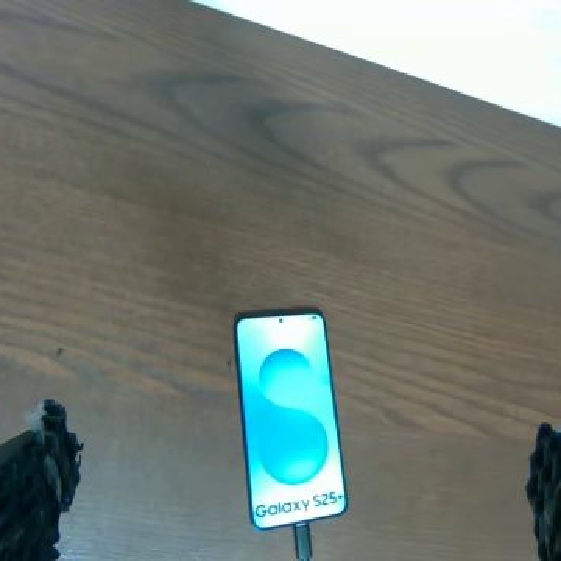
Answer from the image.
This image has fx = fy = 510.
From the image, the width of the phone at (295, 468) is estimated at 7.5 centimetres.
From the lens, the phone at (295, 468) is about 38.3 centimetres away.
